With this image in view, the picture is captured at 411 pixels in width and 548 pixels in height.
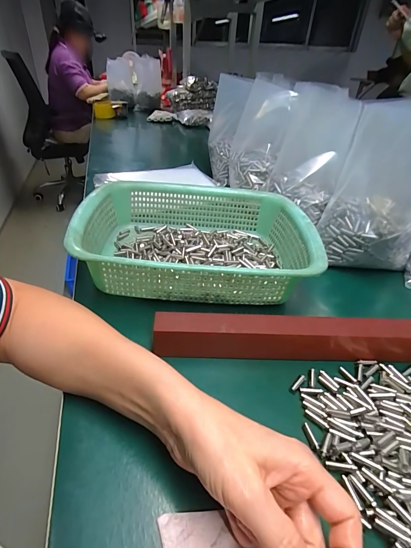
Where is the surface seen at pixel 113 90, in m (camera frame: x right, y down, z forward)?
(-0.467, -0.933, 1.495)

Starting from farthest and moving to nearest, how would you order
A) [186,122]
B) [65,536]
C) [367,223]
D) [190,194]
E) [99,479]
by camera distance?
[186,122] → [190,194] → [367,223] → [99,479] → [65,536]

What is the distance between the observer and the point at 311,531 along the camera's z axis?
0.175 metres

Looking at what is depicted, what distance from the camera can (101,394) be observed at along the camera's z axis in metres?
0.235

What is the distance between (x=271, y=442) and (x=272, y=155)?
551 mm

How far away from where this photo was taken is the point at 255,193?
0.490 m

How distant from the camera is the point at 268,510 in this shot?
155mm

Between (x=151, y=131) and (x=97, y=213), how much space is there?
1.010 m

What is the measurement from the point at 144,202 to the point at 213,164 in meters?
0.317

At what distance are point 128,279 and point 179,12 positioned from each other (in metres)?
1.432

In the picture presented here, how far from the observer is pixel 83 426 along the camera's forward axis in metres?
0.241

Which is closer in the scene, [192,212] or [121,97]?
[192,212]

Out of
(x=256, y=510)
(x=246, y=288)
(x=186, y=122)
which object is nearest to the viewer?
(x=256, y=510)

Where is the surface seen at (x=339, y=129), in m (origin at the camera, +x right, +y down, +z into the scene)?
(0.205, -0.224, 0.473)

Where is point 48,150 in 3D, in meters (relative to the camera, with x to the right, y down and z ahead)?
(-1.084, -0.856, 2.028)

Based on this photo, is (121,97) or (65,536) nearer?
(65,536)

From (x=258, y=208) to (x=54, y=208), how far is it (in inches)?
88.45

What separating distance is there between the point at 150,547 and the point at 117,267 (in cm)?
22.9

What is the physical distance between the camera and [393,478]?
0.754 ft

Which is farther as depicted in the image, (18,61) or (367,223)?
(18,61)

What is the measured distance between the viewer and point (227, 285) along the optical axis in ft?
1.120

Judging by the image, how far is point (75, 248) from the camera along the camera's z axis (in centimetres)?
30.6

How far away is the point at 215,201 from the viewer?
1.615ft
